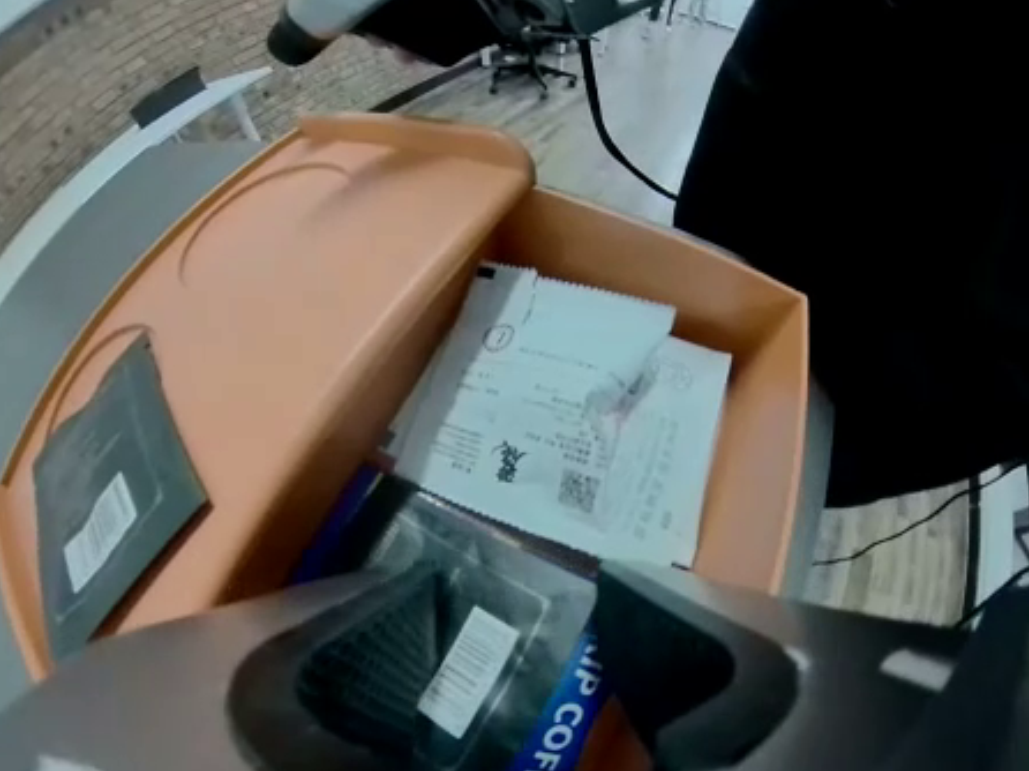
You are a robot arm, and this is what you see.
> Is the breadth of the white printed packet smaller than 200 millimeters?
yes
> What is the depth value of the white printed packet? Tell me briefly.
Depth: 111 millimeters.
